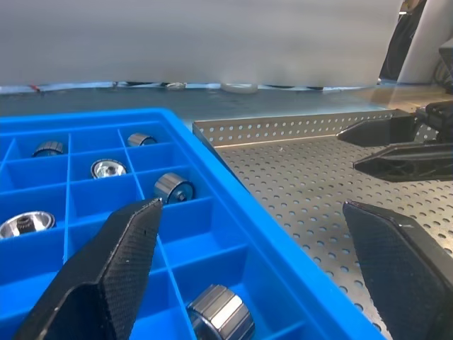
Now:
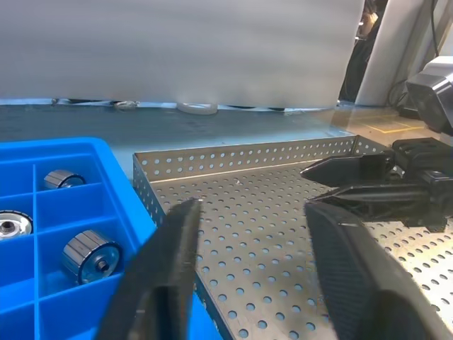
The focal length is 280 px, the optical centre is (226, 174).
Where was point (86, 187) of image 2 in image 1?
[161, 145]
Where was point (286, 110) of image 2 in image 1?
[324, 89]
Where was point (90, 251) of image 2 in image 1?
[175, 185]
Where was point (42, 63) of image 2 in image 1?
[105, 49]
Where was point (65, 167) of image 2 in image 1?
[141, 131]
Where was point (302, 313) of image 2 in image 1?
[339, 242]
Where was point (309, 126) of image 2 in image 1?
[348, 103]
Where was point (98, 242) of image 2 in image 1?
[179, 180]
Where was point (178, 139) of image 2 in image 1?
[225, 114]
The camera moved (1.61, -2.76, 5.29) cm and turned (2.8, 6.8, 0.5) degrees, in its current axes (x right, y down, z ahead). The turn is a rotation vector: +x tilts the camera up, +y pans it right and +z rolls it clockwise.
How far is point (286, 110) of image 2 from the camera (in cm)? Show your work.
In image 1: (324, 89)
Lens distortion: small
With the camera's turn undone = (324, 89) rotated by (-2.8, -6.8, -0.5) degrees = (286, 106)
Disparity in y = 106 − 110 = -4 px, too small to triangulate
Estimated depth ≈ 80.8 cm
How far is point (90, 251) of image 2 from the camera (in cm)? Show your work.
In image 1: (175, 185)
Lens distortion: small
With the camera's turn undone = (175, 185) rotated by (-2.8, -6.8, -0.5) degrees = (140, 200)
Disparity in y = 200 − 251 = -51 px
Pixels from centre = 200 − 174 = 26 px
Depth = (focal length × move down − pixels from centre × move ahead) / disparity = (280 × (-2.76) − 26 × 5.29) / (-51) = (-772.8 − 137.54) / (-51) = -910.34 / (-51) = 17.8 cm
